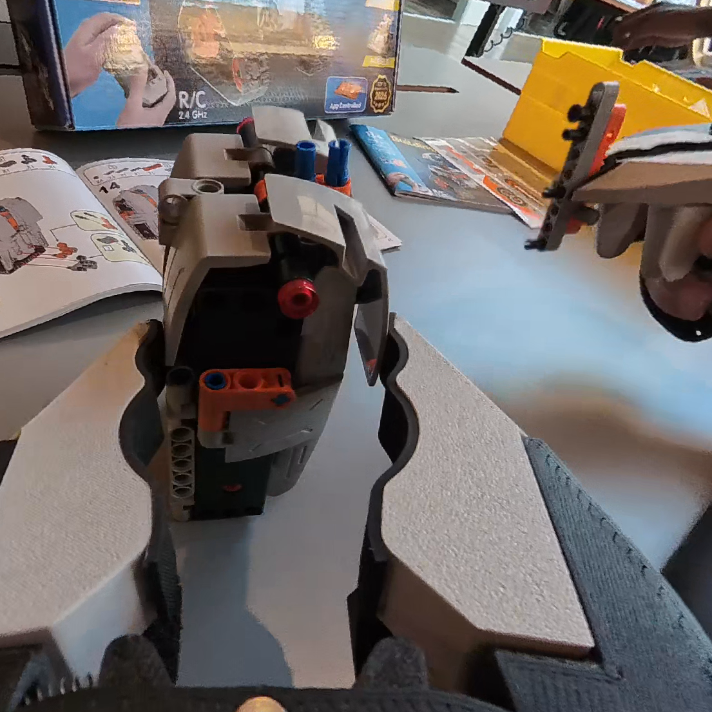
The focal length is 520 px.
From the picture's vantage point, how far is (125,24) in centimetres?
29.7

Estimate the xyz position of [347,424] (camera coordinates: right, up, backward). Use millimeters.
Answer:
(-7, -32, -239)

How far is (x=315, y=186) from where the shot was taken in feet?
0.386

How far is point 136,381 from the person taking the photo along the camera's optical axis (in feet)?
0.330

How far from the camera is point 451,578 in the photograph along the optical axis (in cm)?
7.0

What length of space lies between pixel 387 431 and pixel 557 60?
2.040 ft

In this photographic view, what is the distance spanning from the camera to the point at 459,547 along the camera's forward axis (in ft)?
0.245

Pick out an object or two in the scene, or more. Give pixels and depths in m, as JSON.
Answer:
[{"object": "half-built grey brick model", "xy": [260, 320], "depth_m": 0.117}]

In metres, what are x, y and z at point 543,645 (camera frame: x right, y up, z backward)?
(0.021, -0.034, -0.064)

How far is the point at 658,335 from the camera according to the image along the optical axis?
16.62 inches

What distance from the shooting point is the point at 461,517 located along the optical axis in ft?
0.261

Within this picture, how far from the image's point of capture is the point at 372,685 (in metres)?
0.057
